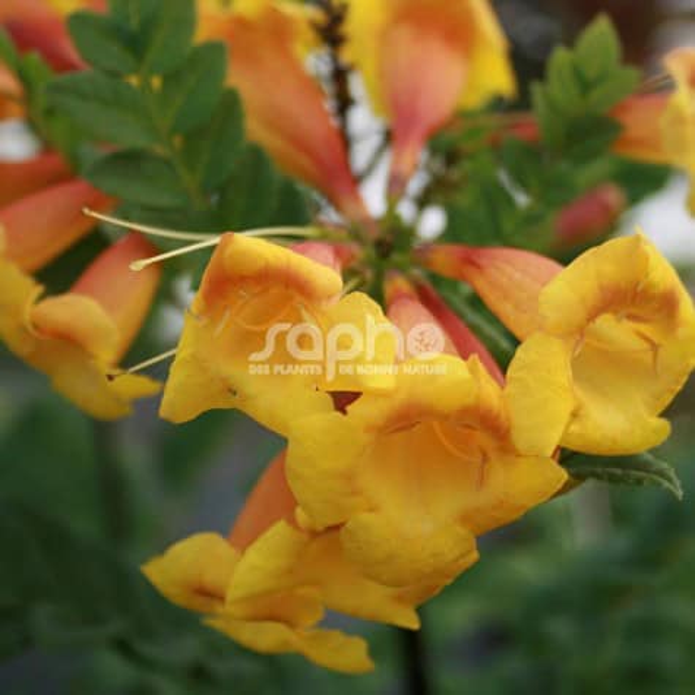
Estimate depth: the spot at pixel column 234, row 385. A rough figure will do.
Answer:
0.23 m.
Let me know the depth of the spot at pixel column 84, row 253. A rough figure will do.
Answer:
0.32 m.
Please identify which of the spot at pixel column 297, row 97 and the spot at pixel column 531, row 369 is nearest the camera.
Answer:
The spot at pixel column 531, row 369.
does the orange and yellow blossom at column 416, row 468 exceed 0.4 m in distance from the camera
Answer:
No.
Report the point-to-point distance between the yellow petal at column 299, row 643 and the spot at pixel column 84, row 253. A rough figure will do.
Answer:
0.10 m.
